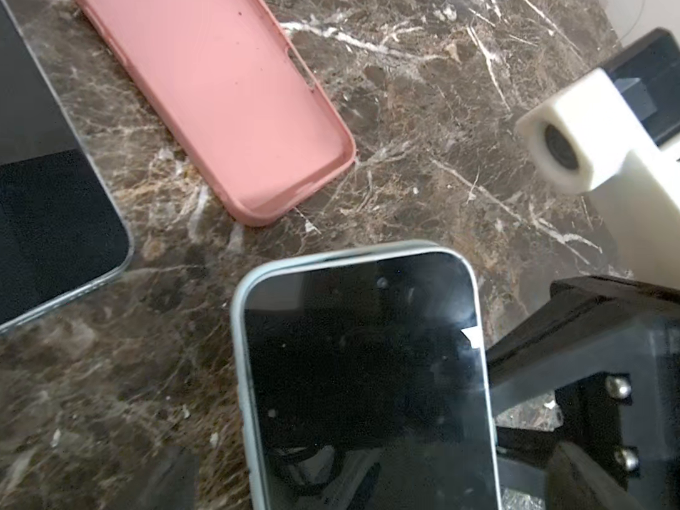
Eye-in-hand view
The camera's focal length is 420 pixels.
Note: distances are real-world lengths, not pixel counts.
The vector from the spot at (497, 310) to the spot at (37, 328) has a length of 213 millimeters.
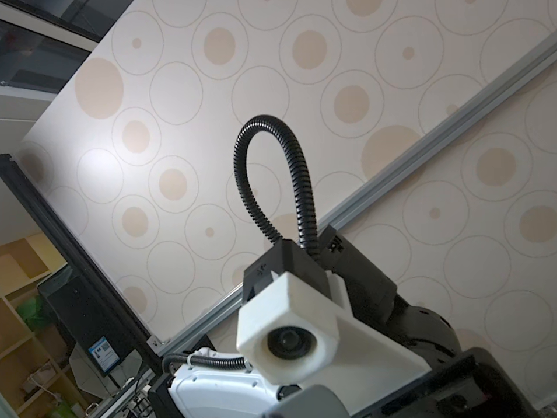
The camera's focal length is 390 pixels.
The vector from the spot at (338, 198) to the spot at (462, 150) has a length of 209 millimeters.
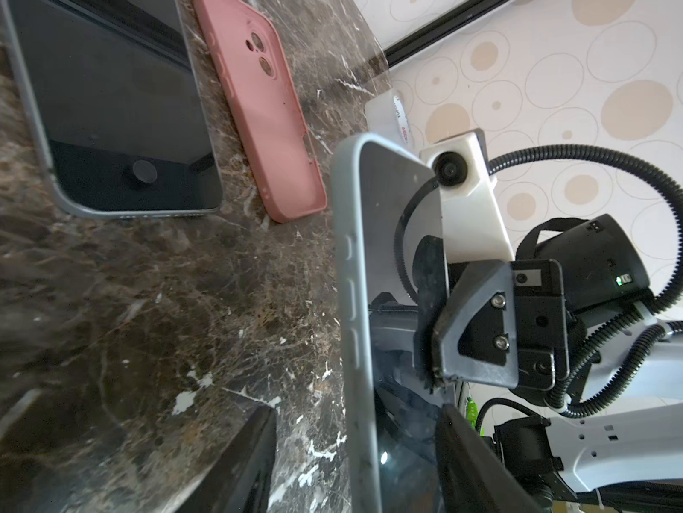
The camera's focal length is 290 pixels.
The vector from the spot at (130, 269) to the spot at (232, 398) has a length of 76 millimeters.
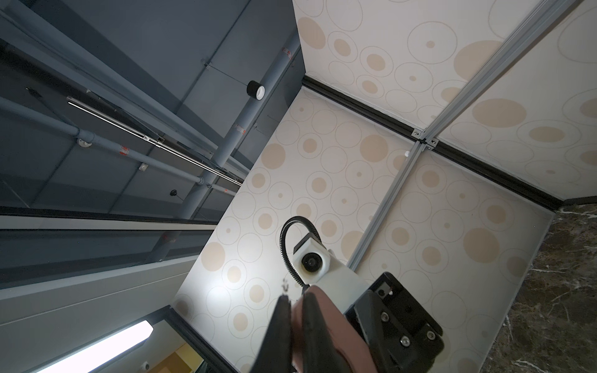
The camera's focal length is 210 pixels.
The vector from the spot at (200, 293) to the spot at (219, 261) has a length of 133 millimeters.
